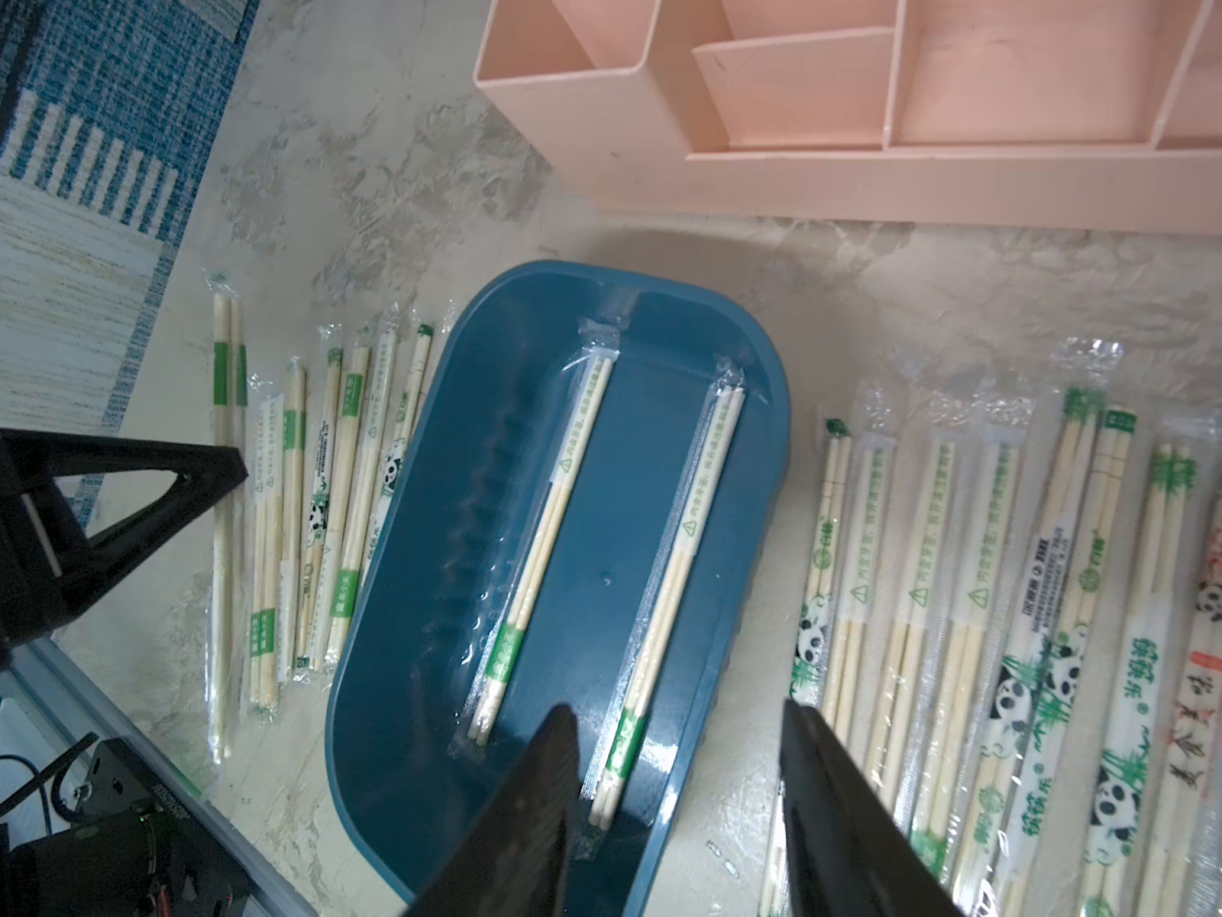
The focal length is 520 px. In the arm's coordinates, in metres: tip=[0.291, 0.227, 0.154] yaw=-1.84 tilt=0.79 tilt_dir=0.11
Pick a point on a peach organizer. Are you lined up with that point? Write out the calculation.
Peach organizer: pixel (1156, 116)
Going straight down, the gripper lands at: (796, 667)
Error right in the picture ~ 0.129 m
Error up in the picture ~ 0.162 m
Picture right, in the arm's axes = (cos(yaw), sin(yaw)) = (cos(-1.84), sin(-1.84)) = (-0.266, -0.964)
Picture up, in the arm's axes = (-sin(yaw), cos(yaw)) = (0.964, -0.266)
Move = error right * picture right + error up * picture up = 0.129 * (-0.266, -0.964) + 0.162 * (0.964, -0.266) = (0.122, -0.167) m
Goal = tip + move = (0.291, 0.227) + (0.122, -0.167) = (0.413, 0.060) m
Length of the move = sqrt(0.122**2 + (-0.167)**2) = 0.207 m
Lined up (within 0.02 m)? 0.207 >= 0.02, so no
